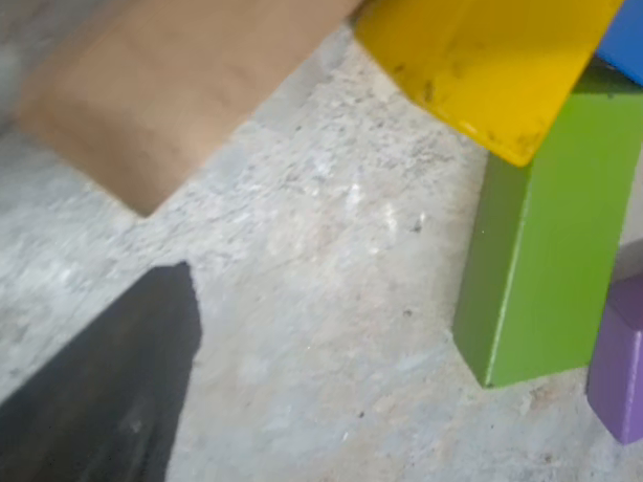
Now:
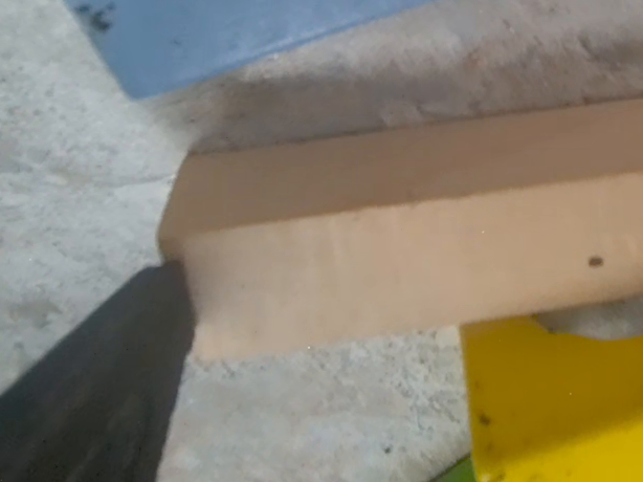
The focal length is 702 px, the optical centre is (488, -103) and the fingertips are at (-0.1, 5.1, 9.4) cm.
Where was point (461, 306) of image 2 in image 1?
[327, 3]
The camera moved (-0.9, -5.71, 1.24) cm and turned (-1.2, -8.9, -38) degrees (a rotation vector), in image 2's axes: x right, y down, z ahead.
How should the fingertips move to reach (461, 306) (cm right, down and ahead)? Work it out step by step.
In image 1: (327, 3)
Lens distortion: small
Corrected for the turn = (327, 3) rotated by (1.2, 8.9, 38) degrees = (406, -97)
Disparity in y = -97 - 306 = -403 px
Pixels from centre = -97 - (-103) = 6 px
Depth = (focal length * move down - pixels from centre * move ahead) / disparity = (702 * (-5.71) - 6 * 1.24) / (-403) = (-4008.42 - 7.44) / (-403) = -4015.86 / (-403) = 10.0 cm
Right of the camera ~ -0.4 cm
Down from the camera ~ 5.4 cm
Offset = (right, down, depth) - fingertips = (-0.4, 5.4, 10.0) - (-0.1, 5.1, 9.4) = (-0.3, 0.3, 0.6) cm
Between the fingers? yes
